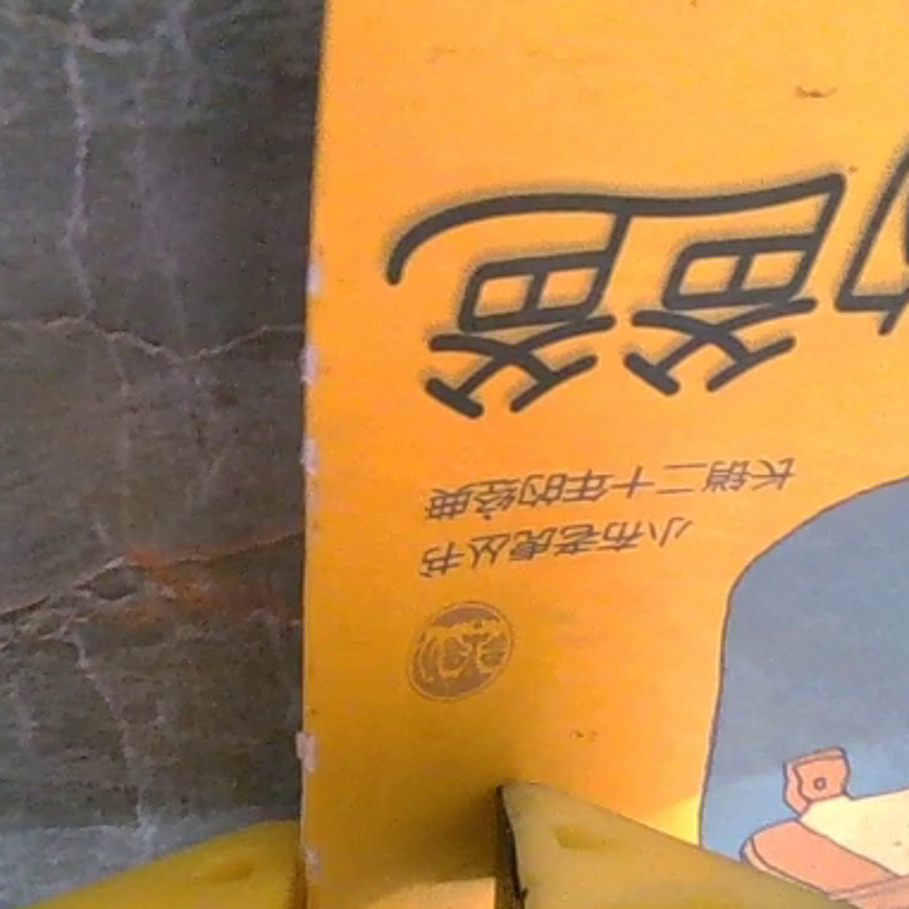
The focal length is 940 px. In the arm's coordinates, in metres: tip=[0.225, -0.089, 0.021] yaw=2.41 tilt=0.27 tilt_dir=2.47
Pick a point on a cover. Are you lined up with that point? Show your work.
Cover: at (640, 277)
Going straight down, the gripper lands at: (401, 841)
Error right in the picture ≈ 0.019 m
Error up in the picture ≈ 0.055 m
Picture right, in the arm's axes = (cos(yaw), sin(yaw)) = (cos(2.41), sin(2.41)) = (-0.744, 0.668)
Picture up, in the arm's axes = (-sin(yaw), cos(yaw)) = (-0.668, -0.744)
Move = error right × picture right + error up × picture up = 0.019 × (-0.744, 0.668) + 0.055 × (-0.668, -0.744) = (-0.051, -0.028) m
New position = tip + move = (0.225, -0.089) + (-0.051, -0.028) = (0.174, -0.117) m
Distance to move = √((-0.051)² + (-0.028)²) = 0.058 m
Lined up (within 0.02 m)? 0.058 ≥ 0.02, so no
